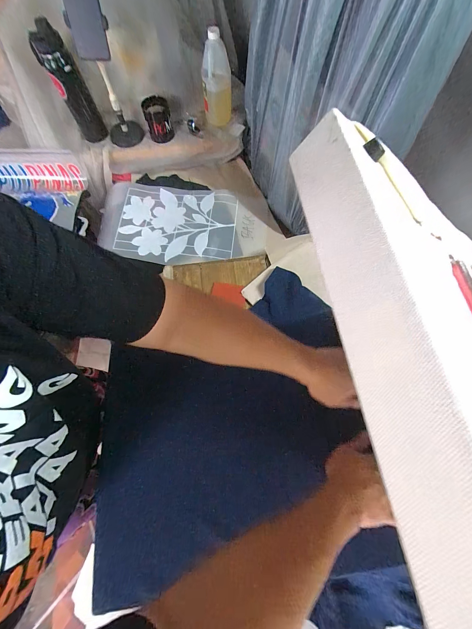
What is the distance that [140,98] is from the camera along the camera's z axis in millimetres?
871

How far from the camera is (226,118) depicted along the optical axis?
93.3 cm

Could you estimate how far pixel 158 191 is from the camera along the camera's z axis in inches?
37.17

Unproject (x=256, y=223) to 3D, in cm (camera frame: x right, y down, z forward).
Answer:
(7.2, -31.5, 89.2)

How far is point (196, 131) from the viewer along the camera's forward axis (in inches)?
35.38

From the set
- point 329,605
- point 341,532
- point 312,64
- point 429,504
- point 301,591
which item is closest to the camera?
point 429,504

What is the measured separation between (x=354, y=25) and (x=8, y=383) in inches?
26.56

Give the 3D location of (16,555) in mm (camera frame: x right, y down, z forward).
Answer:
(-176, 193, 206)

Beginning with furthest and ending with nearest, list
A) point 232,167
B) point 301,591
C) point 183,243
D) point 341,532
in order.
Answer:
point 232,167 → point 183,243 → point 341,532 → point 301,591

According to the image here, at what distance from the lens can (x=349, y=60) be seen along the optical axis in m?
0.448

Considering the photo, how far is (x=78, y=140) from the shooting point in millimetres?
857

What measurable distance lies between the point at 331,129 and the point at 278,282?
50.6 cm

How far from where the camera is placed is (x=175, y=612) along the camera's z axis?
0.697 ft

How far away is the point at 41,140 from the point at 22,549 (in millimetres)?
1090

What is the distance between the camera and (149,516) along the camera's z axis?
52.7cm

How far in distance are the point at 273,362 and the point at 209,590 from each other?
0.244 metres

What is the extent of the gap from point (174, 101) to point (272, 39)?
40.8cm

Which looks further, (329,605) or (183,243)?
(183,243)

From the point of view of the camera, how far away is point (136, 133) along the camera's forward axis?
3.088 ft

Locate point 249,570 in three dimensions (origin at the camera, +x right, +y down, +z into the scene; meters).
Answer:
(0.013, 0.239, 0.241)

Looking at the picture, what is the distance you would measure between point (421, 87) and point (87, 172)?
0.973 metres

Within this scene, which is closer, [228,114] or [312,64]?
[312,64]

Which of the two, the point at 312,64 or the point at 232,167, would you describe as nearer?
the point at 312,64
